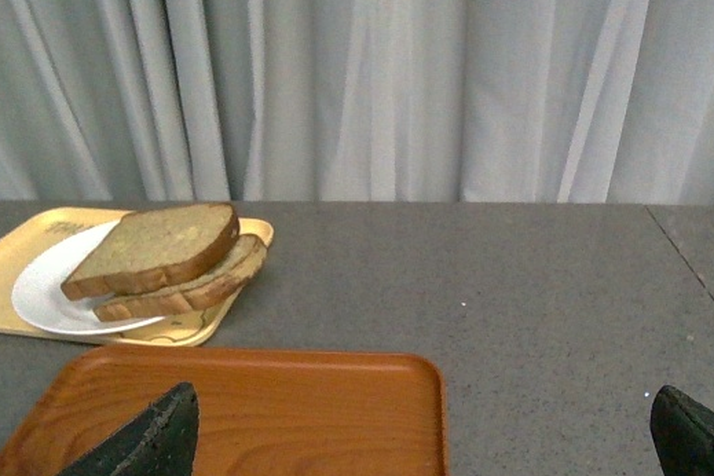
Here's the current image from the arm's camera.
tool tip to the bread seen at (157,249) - 17 inches.
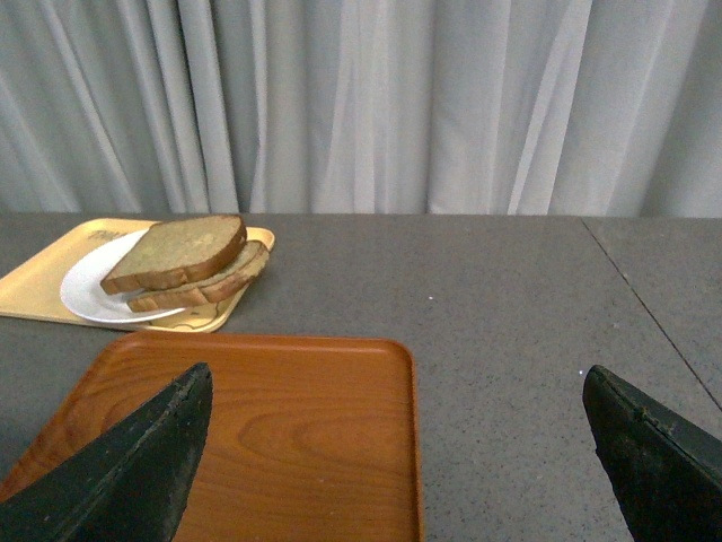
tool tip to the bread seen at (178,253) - 17 inches.
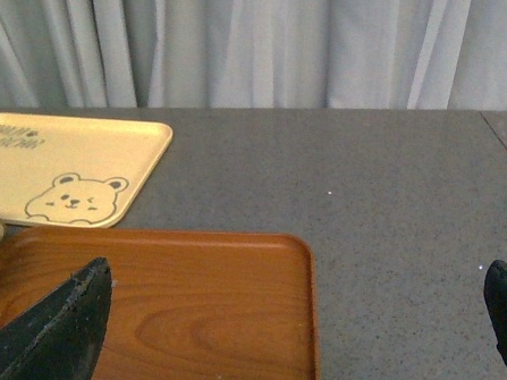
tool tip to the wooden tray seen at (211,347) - 11 inches.
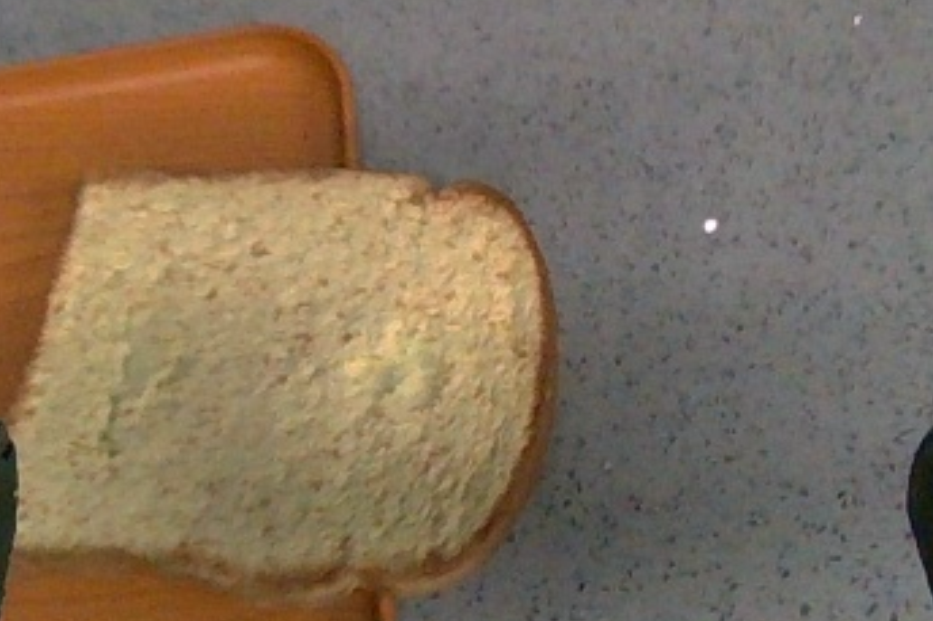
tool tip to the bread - 7 inches.
